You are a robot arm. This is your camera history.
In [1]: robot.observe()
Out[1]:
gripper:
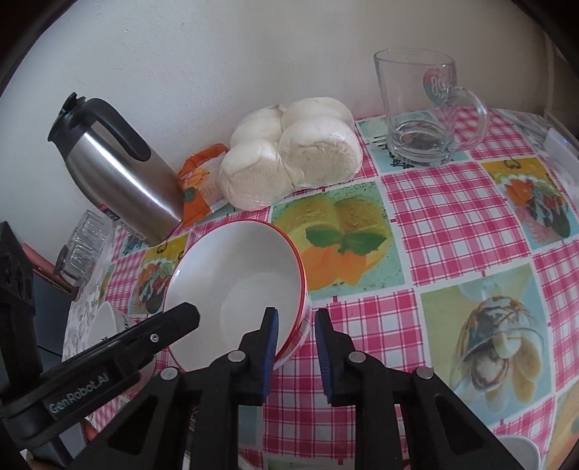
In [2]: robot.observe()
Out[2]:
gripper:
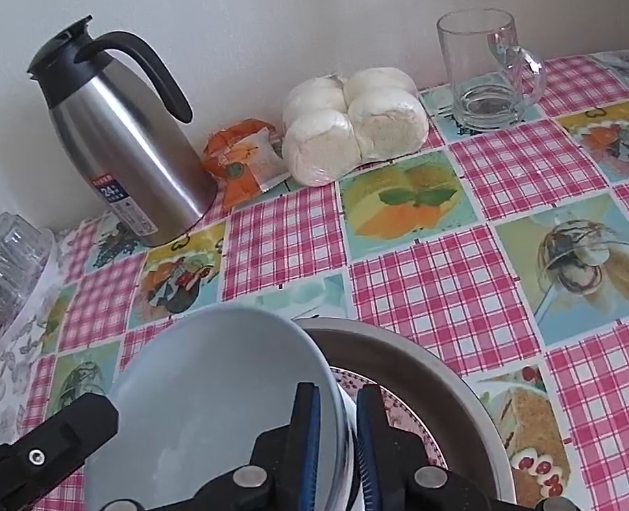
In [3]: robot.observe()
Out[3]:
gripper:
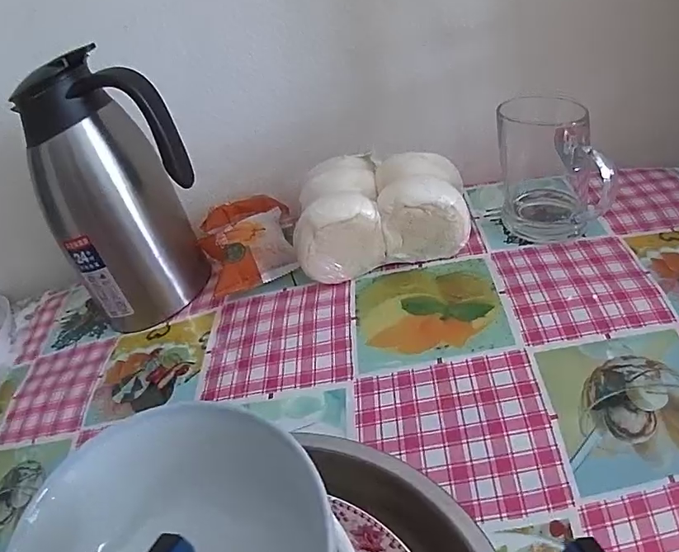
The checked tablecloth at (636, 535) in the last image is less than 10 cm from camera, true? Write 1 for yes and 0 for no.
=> 0
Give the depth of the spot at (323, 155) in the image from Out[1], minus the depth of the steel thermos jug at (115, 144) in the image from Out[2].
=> -20.9 cm
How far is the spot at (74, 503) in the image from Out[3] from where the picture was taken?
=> 14.5 cm
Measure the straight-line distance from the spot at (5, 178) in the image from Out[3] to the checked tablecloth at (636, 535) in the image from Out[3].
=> 74.8 cm
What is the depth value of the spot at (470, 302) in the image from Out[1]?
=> 11.6 cm
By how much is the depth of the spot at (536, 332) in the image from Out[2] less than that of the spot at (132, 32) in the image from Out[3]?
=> 22.5 cm
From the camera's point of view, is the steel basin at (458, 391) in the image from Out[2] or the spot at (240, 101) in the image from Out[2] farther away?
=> the spot at (240, 101) in the image from Out[2]
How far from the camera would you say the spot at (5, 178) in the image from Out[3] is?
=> 56.0 cm
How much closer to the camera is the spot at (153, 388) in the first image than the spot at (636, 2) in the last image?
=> 38.4 cm
